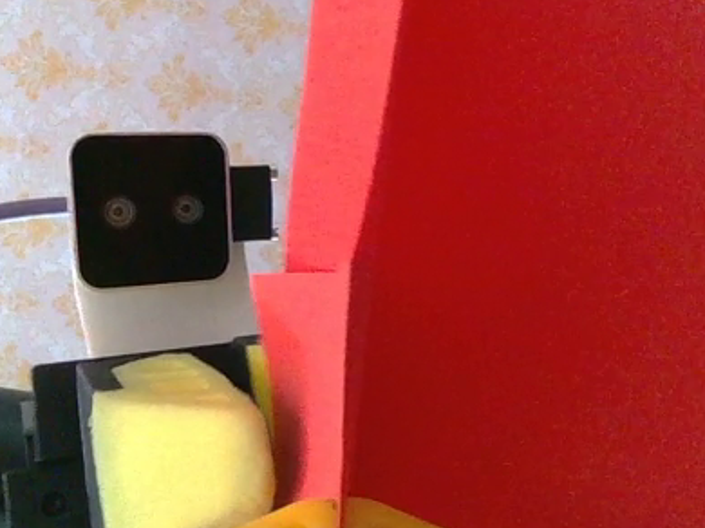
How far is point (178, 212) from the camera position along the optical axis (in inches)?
7.60

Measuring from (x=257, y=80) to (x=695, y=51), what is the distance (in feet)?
1.76

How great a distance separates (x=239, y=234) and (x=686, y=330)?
117 millimetres

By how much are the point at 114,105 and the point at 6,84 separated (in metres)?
0.09

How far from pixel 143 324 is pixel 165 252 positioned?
0.02 metres

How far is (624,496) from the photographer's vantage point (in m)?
0.15

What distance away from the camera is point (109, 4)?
61.1 centimetres

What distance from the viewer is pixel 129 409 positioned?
0.12 m

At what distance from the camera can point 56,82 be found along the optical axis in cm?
61.0

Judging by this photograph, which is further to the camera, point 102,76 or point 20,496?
point 102,76

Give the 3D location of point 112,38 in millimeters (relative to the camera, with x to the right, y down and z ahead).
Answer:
(-210, -197, 616)

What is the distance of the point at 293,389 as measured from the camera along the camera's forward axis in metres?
0.12

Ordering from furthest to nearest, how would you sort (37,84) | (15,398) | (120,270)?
(37,84), (15,398), (120,270)

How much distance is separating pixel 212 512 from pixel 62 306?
0.57 meters

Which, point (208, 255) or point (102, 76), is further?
point (102, 76)

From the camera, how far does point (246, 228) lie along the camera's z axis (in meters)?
0.20

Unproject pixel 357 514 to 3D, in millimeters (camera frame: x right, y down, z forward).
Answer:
(1, 30, 83)

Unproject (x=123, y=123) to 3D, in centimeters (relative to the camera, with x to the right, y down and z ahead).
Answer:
(-20.4, -12.5, 62.7)

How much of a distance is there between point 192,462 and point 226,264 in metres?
0.09

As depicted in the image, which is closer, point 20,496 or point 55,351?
point 20,496

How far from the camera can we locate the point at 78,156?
182 mm

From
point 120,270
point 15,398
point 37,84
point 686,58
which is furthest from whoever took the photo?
point 37,84

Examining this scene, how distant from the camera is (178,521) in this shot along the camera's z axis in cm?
11.3
